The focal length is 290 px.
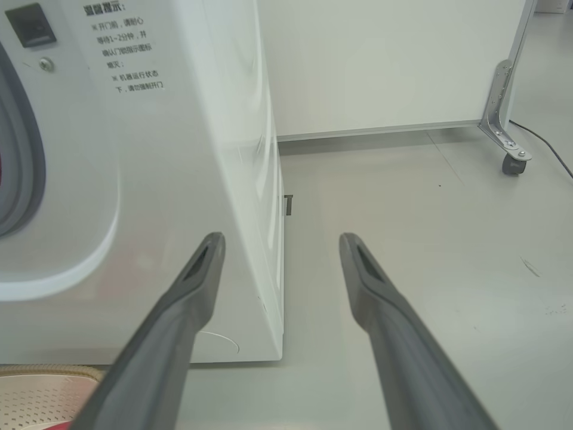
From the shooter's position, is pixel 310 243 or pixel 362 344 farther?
pixel 310 243

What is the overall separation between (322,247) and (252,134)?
0.337 metres

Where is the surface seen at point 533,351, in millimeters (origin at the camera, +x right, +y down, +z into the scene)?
(343, 189, 412)

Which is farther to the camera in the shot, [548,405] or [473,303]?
[473,303]

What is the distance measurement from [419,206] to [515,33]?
432 mm

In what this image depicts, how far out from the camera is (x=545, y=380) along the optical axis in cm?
38.2

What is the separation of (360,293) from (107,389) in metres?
0.061

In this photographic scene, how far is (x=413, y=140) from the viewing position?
873 millimetres

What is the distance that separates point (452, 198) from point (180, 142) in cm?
65.6

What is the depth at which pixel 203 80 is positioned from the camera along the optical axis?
16.0 centimetres

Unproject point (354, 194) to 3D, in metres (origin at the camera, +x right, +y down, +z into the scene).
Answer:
(0.160, -0.047, 0.709)

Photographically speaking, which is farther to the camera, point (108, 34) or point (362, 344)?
point (362, 344)

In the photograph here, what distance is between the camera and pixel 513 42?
652mm

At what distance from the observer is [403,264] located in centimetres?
54.5

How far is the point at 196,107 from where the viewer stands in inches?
6.40

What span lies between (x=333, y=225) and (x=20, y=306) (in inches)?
20.63

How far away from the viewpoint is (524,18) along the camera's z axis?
0.617 m

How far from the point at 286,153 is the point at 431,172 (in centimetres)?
39.2

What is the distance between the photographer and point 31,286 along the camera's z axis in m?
0.291

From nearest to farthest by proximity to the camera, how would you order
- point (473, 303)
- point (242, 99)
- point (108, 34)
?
1. point (108, 34)
2. point (242, 99)
3. point (473, 303)

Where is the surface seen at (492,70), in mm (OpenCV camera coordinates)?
(482, -338, 696)

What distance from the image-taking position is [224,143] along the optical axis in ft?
0.633

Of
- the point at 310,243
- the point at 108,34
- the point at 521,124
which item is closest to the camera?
the point at 108,34
